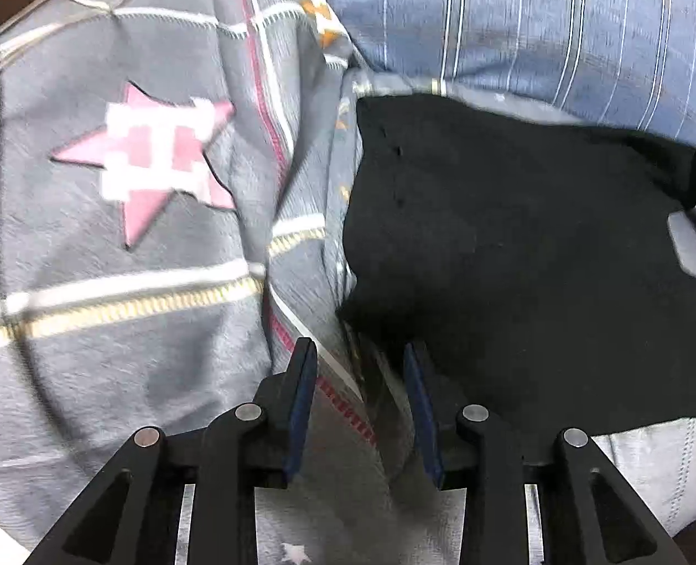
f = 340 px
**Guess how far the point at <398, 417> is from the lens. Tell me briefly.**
14.8 cm, roughly.

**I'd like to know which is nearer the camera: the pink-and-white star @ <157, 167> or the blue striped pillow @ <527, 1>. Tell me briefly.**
The pink-and-white star, by the look of it.

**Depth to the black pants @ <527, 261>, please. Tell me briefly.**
Approximately 18.9 cm.

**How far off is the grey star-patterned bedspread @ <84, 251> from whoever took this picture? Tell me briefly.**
The grey star-patterned bedspread @ <84, 251> sits about 10.4 cm away.

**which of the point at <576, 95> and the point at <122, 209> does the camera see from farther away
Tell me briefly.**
That's the point at <576, 95>.

